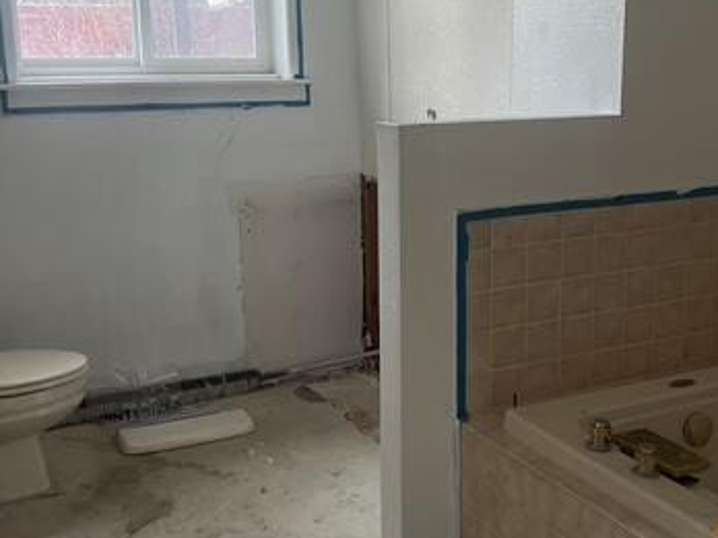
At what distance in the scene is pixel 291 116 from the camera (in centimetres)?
330

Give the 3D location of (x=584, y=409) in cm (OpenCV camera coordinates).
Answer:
(48, 30, 196)

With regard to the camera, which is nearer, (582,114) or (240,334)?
(582,114)

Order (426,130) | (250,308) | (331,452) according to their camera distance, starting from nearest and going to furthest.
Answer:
(426,130)
(331,452)
(250,308)

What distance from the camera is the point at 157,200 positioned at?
10.4ft

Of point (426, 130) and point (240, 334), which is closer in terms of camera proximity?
point (426, 130)

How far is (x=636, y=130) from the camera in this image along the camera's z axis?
2.07 meters

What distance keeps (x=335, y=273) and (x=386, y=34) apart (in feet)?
2.96

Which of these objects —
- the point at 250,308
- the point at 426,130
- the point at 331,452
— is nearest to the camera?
the point at 426,130

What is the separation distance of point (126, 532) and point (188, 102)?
1.40m

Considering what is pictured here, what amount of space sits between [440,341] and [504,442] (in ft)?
0.83

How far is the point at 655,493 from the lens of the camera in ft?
5.15

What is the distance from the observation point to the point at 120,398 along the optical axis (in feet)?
10.6

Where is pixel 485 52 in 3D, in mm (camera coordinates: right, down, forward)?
(352, -602, 2539)

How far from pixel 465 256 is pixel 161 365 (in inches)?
64.3

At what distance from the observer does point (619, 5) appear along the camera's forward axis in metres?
2.00

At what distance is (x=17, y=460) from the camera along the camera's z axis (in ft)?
8.67

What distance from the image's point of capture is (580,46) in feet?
7.00

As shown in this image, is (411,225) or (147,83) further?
(147,83)

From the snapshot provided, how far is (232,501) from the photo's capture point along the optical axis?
2.56m

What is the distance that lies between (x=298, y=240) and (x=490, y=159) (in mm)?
1537

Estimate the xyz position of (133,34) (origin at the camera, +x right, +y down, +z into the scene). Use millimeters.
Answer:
(-733, -771, 3117)

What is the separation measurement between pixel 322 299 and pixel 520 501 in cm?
174
